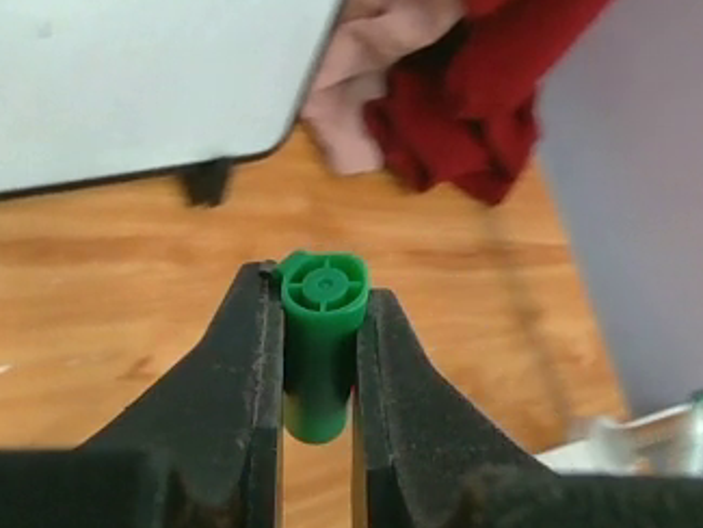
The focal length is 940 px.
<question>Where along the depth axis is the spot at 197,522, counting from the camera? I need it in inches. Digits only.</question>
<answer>1.7</answer>
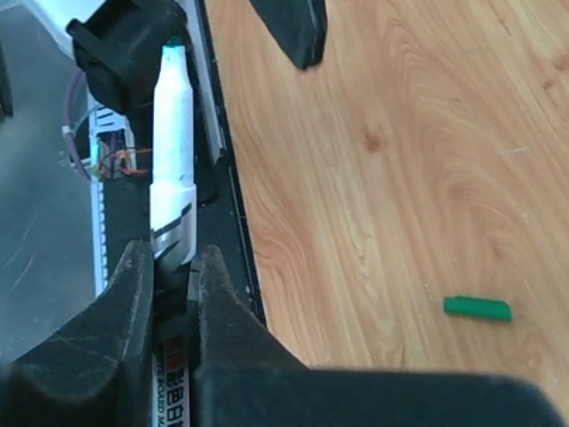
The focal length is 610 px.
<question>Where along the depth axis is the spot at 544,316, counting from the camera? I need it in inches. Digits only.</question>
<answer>16.7</answer>
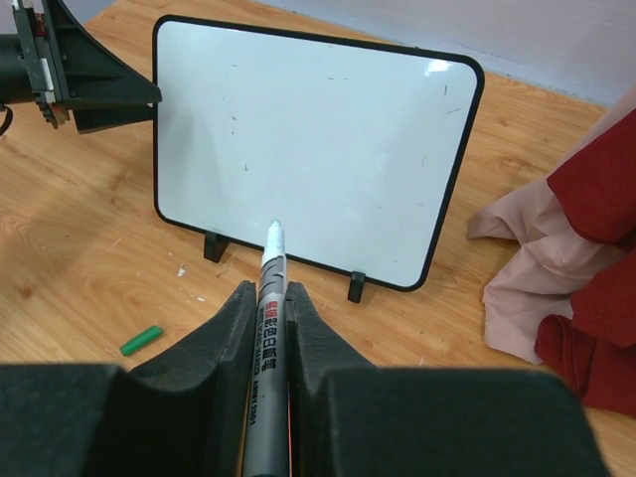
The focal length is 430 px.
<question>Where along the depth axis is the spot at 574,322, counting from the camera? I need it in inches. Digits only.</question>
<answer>12.9</answer>
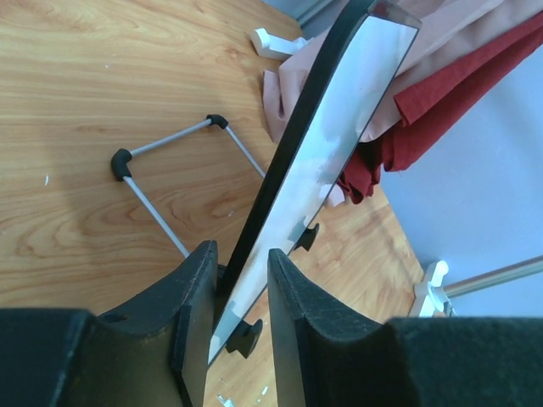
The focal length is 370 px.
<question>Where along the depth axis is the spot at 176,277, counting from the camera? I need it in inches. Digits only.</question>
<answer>4.0</answer>
